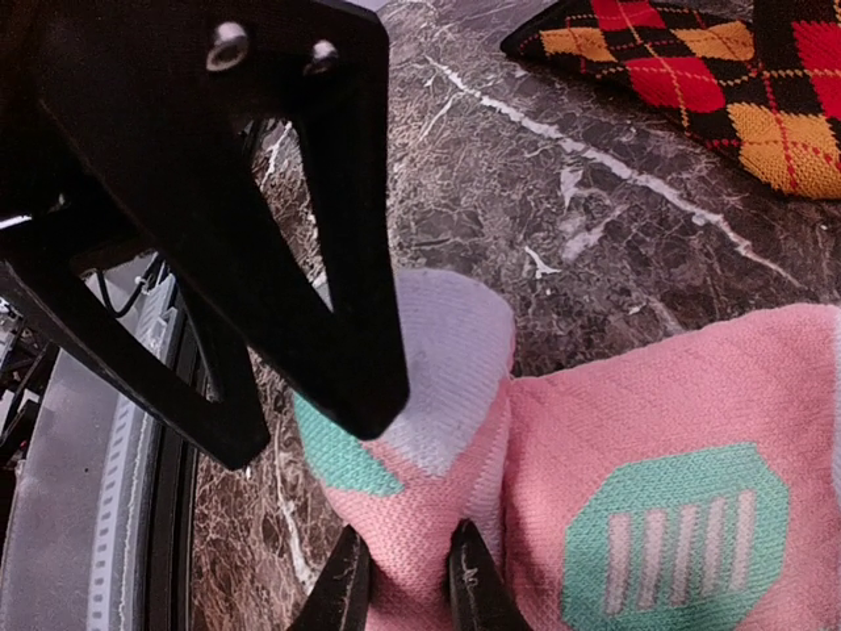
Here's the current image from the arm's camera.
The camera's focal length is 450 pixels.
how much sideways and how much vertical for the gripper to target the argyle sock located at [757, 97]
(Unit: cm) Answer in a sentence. Lining up the fingers on the argyle sock located at [757, 97] means moving them 11.2 centimeters to the right and 10.6 centimeters up.
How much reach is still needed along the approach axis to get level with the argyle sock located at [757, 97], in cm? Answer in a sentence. Along the gripper's pointing direction, the argyle sock located at [757, 97] lies ahead of the fingertips by 6.1 centimeters.
